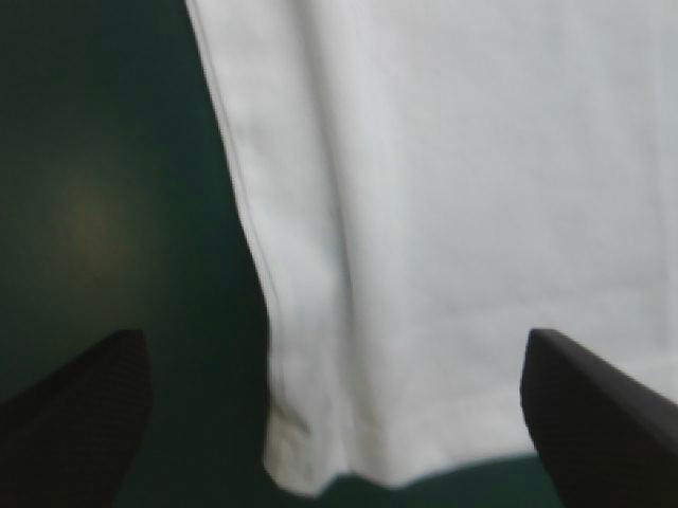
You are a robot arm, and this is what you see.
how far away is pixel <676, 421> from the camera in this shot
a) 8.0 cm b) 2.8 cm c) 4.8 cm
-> a) 8.0 cm
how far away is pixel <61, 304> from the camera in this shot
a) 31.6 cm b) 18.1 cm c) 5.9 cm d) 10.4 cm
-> b) 18.1 cm
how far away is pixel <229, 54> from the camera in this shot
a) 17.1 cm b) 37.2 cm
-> a) 17.1 cm
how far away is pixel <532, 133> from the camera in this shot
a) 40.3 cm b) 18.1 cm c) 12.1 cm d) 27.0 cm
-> b) 18.1 cm
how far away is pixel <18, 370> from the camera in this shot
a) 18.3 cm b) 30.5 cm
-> a) 18.3 cm
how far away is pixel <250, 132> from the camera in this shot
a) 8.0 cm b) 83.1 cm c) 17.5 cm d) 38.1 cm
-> c) 17.5 cm
